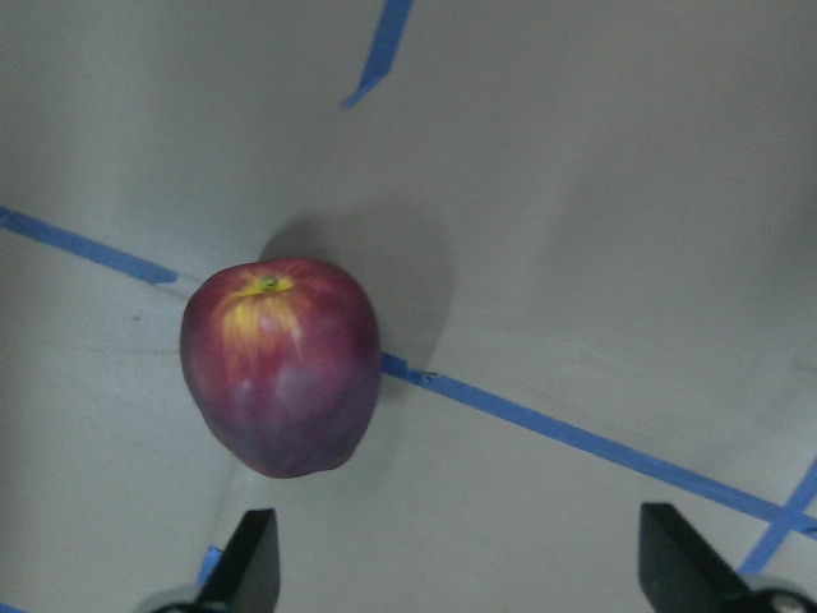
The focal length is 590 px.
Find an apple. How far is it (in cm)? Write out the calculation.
Position in the image: (278, 344)
Opposite edges: (267, 260), (297, 475)
Apparent size = √((297 - 267)² + (475 - 260)²) = 217 px
True size ≈ 8.4 cm
Distance from the camera = focal length · true size / apparent size = 590 · 8.4 / 217 = 22.8 cm
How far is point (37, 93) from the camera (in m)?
0.249
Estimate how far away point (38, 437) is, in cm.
30.4
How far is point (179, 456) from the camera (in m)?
0.299
